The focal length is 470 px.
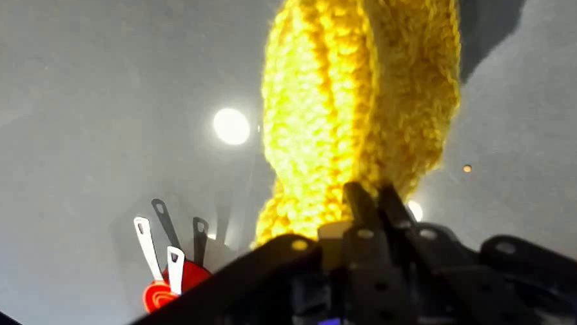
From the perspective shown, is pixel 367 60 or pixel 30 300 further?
pixel 30 300

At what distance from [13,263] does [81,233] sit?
0.208m

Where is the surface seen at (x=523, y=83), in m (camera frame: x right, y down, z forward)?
(0.167, -0.056, 0.337)

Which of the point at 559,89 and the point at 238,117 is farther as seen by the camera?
the point at 238,117

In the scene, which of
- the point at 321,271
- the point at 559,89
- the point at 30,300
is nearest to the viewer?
the point at 321,271

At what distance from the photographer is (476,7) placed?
0.326 metres

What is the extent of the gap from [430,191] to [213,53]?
0.227 m

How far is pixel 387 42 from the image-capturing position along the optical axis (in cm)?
17.3

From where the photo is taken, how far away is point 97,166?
56.3 centimetres

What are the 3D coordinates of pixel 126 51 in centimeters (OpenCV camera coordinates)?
(-16.0, -10.9, 46.5)

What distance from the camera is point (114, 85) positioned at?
49.2cm

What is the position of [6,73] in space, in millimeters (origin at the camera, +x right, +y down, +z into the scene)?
(-331, -104, 554)

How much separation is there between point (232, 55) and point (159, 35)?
7.8cm

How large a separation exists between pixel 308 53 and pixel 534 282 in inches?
3.90

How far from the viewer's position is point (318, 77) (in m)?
0.163

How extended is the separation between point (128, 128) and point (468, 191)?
35.1cm

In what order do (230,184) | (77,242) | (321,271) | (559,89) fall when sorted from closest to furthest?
(321,271)
(559,89)
(230,184)
(77,242)

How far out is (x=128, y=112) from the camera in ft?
1.651

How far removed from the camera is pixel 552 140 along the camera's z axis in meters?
0.347

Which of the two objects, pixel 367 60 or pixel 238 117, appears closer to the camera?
pixel 367 60

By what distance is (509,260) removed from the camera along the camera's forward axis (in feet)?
0.377

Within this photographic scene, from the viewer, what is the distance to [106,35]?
466 millimetres

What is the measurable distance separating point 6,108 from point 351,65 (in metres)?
0.562
